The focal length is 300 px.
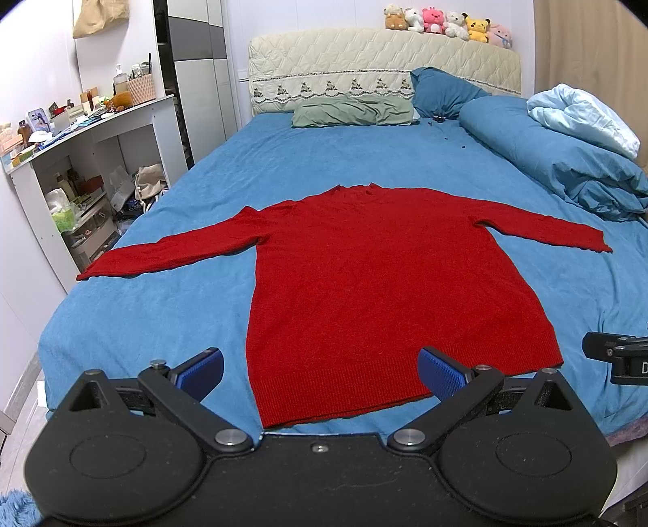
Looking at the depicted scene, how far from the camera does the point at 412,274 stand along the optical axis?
44.7 centimetres

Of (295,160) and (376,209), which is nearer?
(376,209)

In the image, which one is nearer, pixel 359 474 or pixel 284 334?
pixel 359 474

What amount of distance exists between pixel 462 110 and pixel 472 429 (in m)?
1.584

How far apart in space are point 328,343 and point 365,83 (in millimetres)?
1712

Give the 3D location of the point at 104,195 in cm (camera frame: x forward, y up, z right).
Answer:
(104.4, 37.6, -95.0)

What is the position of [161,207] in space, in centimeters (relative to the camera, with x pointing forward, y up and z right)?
(69.8, 19.3, -41.6)

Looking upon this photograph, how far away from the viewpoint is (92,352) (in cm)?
35.7

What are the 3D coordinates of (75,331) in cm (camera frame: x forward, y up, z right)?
(38.8, -8.9, -42.3)

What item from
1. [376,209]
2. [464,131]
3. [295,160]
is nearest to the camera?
[376,209]

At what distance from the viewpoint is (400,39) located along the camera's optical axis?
1.325 m

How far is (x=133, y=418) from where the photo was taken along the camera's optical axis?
5.9 centimetres

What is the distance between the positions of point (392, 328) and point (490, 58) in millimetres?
2005

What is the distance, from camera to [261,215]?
2.085ft

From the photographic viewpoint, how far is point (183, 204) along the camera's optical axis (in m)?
0.709

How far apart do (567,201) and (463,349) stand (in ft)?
2.198

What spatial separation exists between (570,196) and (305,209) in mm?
769

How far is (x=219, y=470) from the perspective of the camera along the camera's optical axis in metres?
0.050

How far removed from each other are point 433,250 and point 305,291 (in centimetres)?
23.5

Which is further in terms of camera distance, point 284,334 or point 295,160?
point 295,160

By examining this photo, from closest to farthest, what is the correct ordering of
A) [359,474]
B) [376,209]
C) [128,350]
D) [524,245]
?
[359,474]
[128,350]
[524,245]
[376,209]

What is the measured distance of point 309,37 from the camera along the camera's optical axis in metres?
1.382

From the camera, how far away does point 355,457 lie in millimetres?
55
